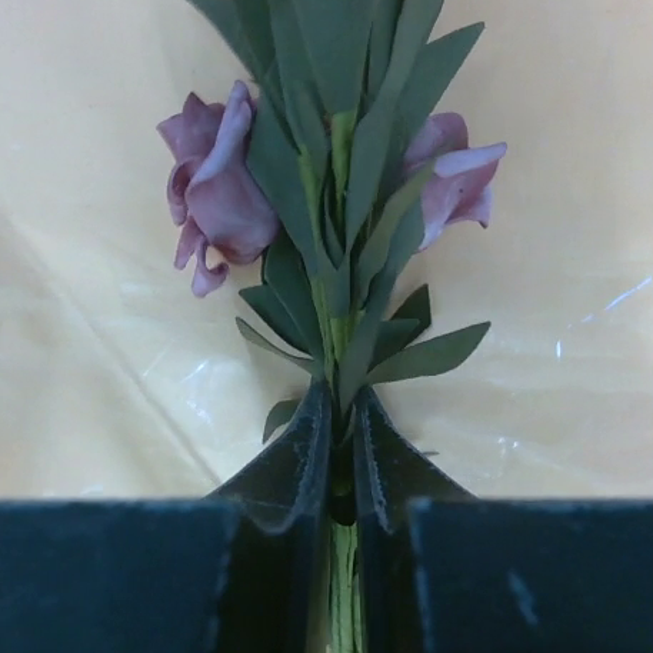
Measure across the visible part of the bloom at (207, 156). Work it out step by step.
Actual span ~ 4.3 cm
Opposite edges: (194, 94), (231, 263)
Span in the image = sqrt((231 - 194)**2 + (263 - 94)**2) = 173 px
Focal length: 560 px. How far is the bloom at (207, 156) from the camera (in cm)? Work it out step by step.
Depth = focal length * actual span / span in the image = 560 * 4.3 / 173 = 13.9 cm
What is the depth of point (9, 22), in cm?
16.1
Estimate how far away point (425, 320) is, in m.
0.162
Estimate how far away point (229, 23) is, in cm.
13.9
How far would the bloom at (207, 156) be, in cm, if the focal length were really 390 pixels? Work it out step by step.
Depth = focal length * actual span / span in the image = 390 * 4.3 / 173 = 9.7 cm
